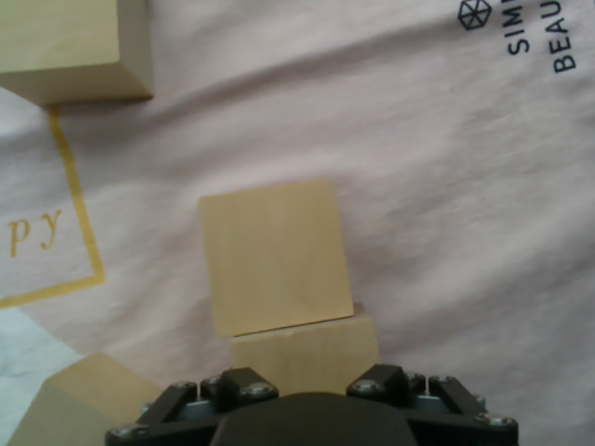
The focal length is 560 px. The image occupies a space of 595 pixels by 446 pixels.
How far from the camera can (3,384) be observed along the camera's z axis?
29.2 cm

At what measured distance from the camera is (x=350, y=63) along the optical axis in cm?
29.9

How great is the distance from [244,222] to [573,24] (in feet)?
0.682

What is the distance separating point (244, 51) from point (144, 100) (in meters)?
0.059

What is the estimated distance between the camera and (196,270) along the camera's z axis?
0.294 metres

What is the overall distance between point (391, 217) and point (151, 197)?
0.126 m

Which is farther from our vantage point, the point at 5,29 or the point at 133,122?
the point at 133,122

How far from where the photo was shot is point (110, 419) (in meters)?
0.234

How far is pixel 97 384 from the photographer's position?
0.834 feet

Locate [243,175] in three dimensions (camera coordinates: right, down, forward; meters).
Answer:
(-0.028, -0.025, 0.296)

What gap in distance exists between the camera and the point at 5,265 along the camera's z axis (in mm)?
295

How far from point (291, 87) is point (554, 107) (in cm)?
14.2

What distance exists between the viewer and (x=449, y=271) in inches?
11.60

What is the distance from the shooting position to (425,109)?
0.978ft

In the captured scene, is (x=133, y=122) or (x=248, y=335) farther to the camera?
(x=133, y=122)

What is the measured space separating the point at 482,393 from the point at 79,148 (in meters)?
0.246

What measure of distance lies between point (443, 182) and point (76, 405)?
203mm

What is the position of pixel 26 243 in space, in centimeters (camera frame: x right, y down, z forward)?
(-13.9, 1.0, 29.5)

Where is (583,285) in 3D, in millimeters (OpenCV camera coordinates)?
(152, 33, 293)

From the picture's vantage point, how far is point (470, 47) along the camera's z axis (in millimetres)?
298

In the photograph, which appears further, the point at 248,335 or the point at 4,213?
the point at 4,213
